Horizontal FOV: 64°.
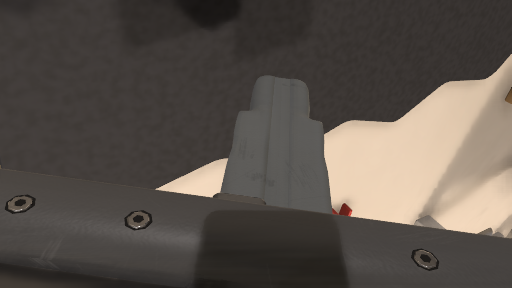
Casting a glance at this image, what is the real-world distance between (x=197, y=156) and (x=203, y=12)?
0.075 meters

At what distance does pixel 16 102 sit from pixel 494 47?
1.027 ft

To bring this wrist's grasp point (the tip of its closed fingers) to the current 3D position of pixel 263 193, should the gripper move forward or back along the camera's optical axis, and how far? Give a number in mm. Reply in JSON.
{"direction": "back", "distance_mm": 63}

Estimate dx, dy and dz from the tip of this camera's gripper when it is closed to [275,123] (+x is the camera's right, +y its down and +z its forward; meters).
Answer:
(-0.003, 0.011, -0.034)

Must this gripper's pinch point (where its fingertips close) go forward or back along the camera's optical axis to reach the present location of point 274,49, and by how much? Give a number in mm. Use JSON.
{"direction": "forward", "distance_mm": 37}

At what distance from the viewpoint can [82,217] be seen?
0.232ft

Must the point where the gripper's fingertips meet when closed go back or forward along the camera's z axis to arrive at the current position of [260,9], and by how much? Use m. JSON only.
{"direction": "forward", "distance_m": 0.021}

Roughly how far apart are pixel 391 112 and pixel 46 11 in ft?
0.720

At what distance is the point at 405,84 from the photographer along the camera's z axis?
0.897 ft

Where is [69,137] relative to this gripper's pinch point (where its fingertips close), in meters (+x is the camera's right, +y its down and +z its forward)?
(-0.086, 0.015, 0.007)

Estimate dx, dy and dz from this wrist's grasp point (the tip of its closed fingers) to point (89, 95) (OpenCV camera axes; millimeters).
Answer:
(-76, -2, 2)

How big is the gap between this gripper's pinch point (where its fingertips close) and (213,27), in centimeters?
4.4

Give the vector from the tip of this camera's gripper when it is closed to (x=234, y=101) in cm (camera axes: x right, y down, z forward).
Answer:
(-2.0, -0.4, 4.2)

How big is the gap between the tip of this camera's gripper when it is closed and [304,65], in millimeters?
61

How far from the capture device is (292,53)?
20.7 cm

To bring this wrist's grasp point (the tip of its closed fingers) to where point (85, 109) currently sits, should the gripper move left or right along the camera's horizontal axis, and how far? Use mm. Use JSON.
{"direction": "left", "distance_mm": 78}

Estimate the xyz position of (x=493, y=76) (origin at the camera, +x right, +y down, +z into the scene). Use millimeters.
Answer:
(200, -57, 346)

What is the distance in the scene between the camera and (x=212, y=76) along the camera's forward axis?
7.47 inches

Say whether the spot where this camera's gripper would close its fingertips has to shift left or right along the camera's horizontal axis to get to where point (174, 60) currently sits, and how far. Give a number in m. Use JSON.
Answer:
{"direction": "left", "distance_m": 0.044}

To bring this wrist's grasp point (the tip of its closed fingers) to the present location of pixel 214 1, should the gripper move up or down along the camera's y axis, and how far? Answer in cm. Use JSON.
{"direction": "up", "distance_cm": 4.1}
